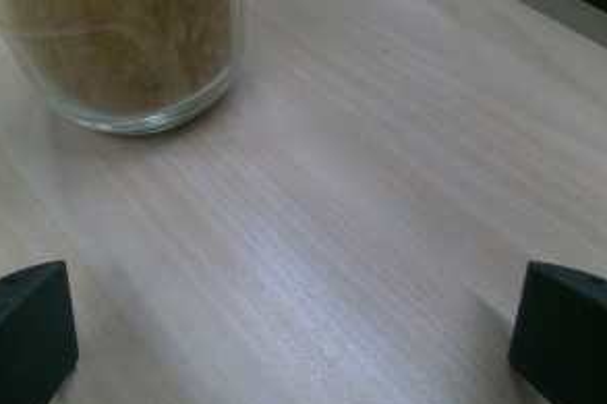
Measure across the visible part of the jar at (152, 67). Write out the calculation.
Actual size ≈ 7.5 cm
Edges: (21, 67), (237, 67)
Apparent size = 237 - 21 = 216 px
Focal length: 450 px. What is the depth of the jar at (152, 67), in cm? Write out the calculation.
Depth = focal length × actual size / apparent size = 450 × 7.5 / 216 = 15.6 cm
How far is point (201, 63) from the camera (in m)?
0.156
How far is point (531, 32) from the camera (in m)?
0.197
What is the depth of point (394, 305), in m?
0.140
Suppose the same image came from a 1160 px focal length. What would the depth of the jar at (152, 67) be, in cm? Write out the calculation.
Depth = focal length × actual size / apparent size = 1160 × 7.5 / 216 = 40.3 cm
